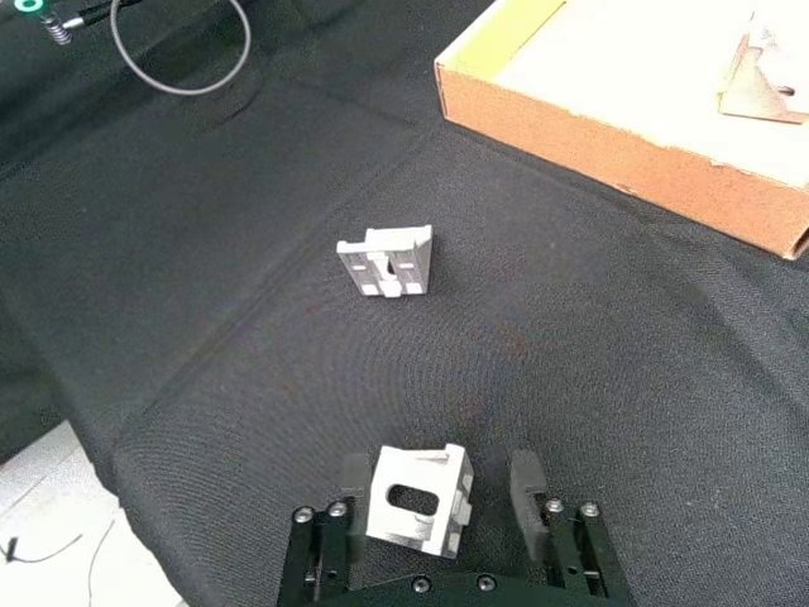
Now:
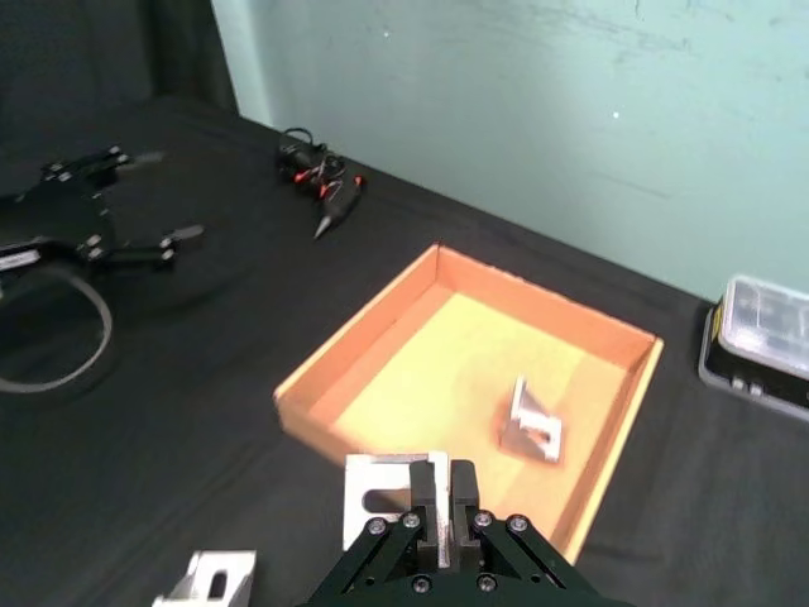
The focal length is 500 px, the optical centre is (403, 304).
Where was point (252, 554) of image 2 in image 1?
[428, 227]
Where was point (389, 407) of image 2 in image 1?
[569, 87]
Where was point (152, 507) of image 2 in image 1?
[322, 198]
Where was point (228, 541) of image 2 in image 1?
[401, 220]
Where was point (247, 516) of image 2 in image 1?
[418, 198]
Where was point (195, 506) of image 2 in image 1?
[363, 194]
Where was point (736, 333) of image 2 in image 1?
out of view
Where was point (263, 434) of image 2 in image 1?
[425, 127]
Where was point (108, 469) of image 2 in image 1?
[274, 171]
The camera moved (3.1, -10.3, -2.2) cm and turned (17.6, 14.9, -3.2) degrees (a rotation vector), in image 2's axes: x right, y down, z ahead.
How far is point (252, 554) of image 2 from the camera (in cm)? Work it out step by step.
Match in image 1: (428, 227)
Lens distortion: small
Corrected for the turn = (428, 227) rotated by (-17.6, -14.9, 3.2) degrees = (295, 380)
Parallax in y = 380 - 554 = -174 px
Pixels from centre = 380 - 304 = 76 px
Depth = (focal length * move down - pixels from centre * move ahead) / parallax = (500 * (-10.3) - 76 * (-2.2)) / (-174) = (-5150 - (-167.2)) / (-174) = -4982.8 / (-174) = 28.6 cm
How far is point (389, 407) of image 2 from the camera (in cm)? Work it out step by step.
Match in image 1: (569, 87)
Lens distortion: small
Corrected for the turn = (569, 87) rotated by (-17.6, -14.9, 3.2) degrees = (432, 264)
Parallax in y = 264 - 407 = -143 px
Pixels from centre = 264 - 304 = -40 px
Depth = (focal length * move down - pixels from centre * move ahead) / parallax = (500 * (-10.3) - (-40) * (-2.2)) / (-143) = (-5150 - 88) / (-143) = -5238 / (-143) = 36.6 cm
